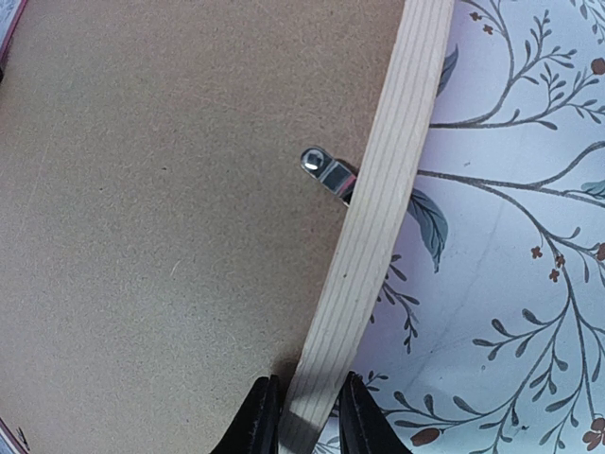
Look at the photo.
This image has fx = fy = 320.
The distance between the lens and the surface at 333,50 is 9.4 cm.
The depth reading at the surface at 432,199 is 9.4 cm.
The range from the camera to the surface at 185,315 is 10.5 cm.
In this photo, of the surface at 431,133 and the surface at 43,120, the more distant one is the surface at 43,120.
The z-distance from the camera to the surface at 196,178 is 10.4 cm.
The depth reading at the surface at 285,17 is 9.8 cm.
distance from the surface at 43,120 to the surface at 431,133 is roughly 19.2 cm
